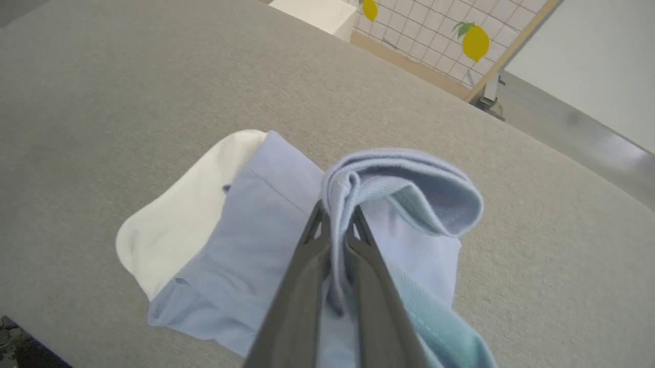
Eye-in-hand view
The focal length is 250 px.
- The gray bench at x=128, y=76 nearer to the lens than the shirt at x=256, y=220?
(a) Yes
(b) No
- b
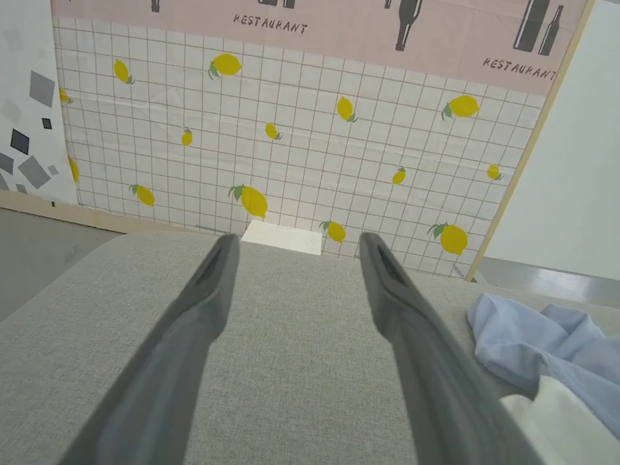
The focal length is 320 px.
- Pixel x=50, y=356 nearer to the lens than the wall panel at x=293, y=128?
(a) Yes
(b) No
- a
